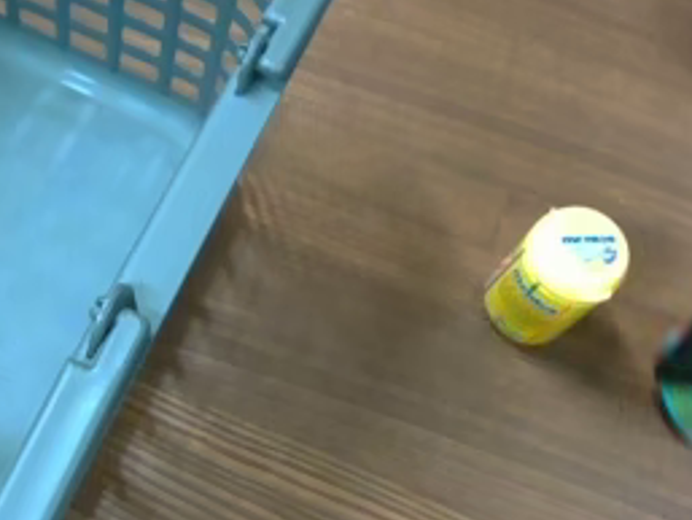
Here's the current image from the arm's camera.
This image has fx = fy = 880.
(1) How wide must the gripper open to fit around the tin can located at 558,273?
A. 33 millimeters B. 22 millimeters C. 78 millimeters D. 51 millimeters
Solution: D
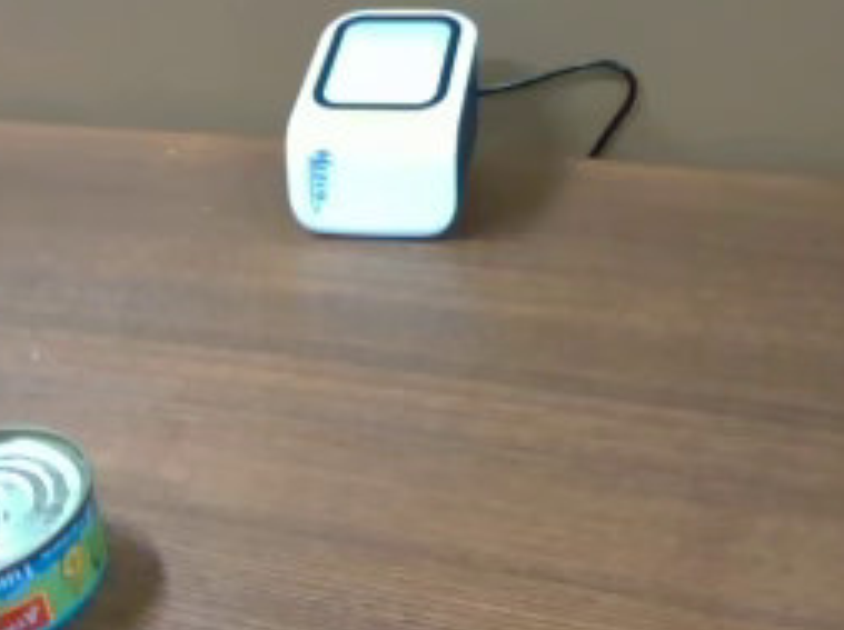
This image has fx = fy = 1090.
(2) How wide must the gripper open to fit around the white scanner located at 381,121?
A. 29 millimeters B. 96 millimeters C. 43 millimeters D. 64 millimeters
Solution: B
